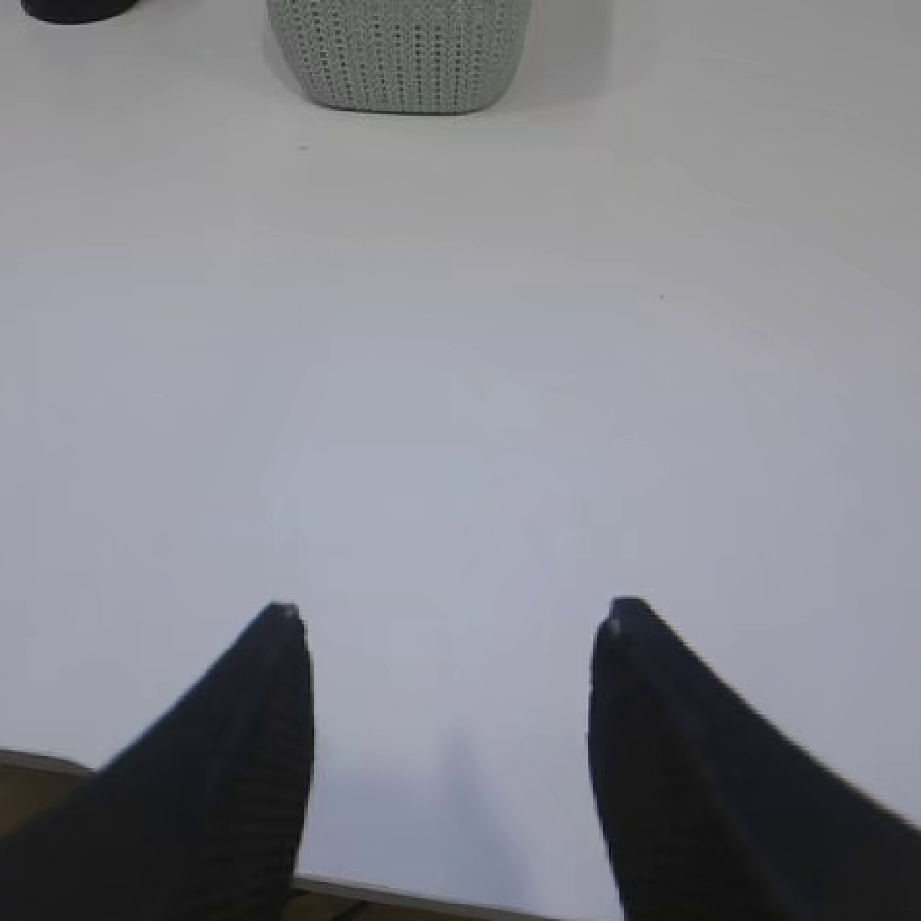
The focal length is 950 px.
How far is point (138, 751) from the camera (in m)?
0.084
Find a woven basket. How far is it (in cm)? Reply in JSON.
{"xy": [384, 57], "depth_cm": 51.2}
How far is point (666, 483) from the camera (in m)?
0.390
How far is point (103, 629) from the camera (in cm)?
35.2
